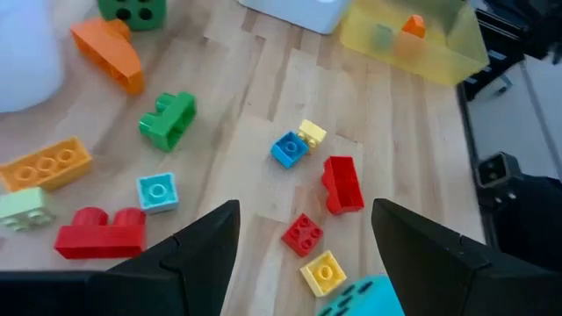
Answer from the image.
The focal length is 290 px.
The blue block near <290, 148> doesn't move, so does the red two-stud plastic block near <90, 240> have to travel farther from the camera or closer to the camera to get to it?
Farther.

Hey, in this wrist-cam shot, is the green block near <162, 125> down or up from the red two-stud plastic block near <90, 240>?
Up.

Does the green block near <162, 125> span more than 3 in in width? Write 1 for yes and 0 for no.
0

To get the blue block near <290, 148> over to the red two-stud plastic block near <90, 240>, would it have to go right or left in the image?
Left.

